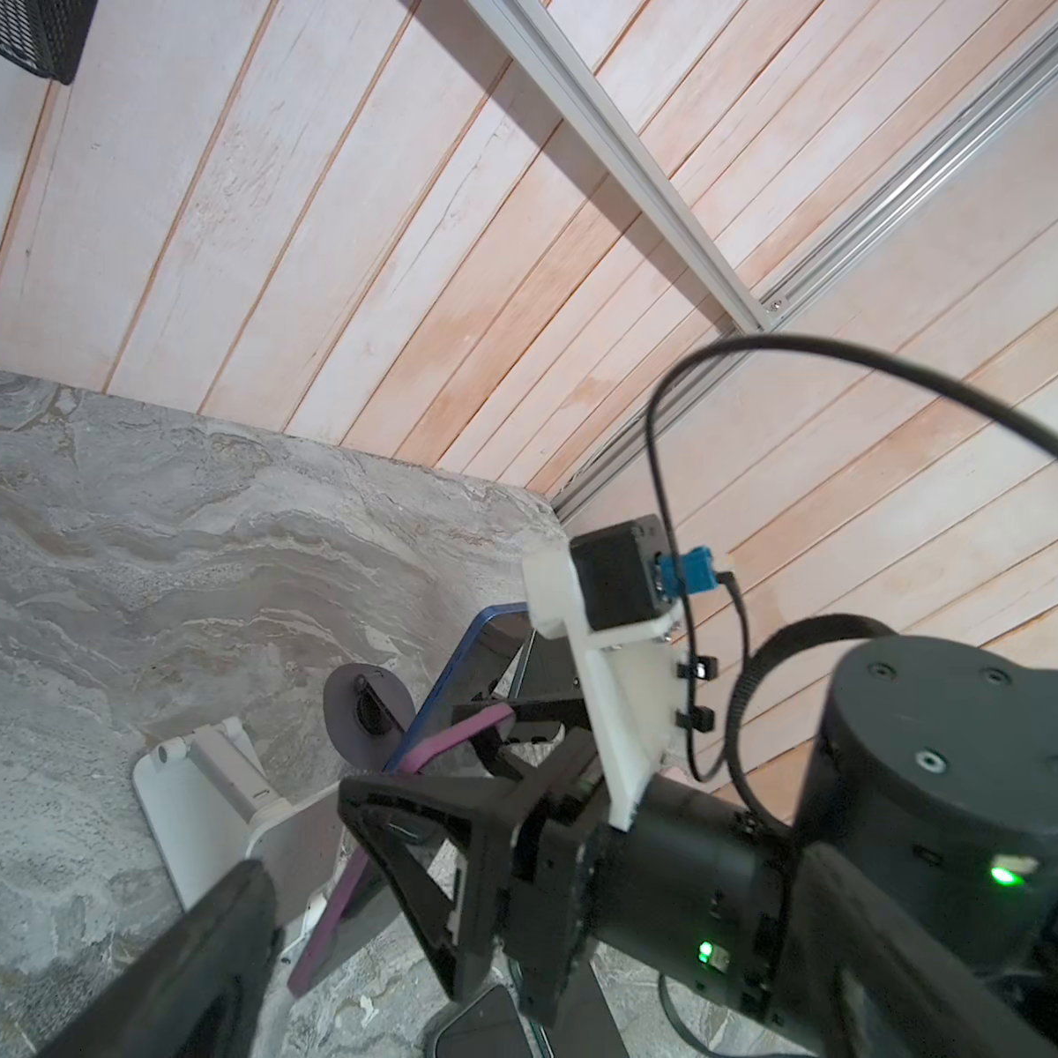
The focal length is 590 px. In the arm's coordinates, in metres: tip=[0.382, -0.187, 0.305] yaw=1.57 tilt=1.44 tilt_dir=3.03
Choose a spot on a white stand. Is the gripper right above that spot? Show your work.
White stand: at (219, 817)
Where the gripper would land: below the picture
Offset right in the picture ~ 0.011 m
Offset up in the picture ~ 0.146 m
Picture right, in the arm's axes = (cos(yaw), sin(yaw)) = (cos(1.57), sin(1.57)) = (0.001, 1.000)
Picture up, in the arm's axes = (-sin(yaw), cos(yaw)) = (-1.000, 0.001)
Move = offset right * picture right + offset up * picture up = 0.011 * (0.001, 1.000) + 0.146 * (-1.000, 0.001) = (-0.146, 0.011) m
Target = tip + move = (0.382, -0.187) + (-0.146, 0.011) = (0.236, -0.176) m
Length of the move = sqrt((-0.146)**2 + 0.011**2) = 0.146 m
Lined up (within 0.02 m)? 0.146 >= 0.02, so no
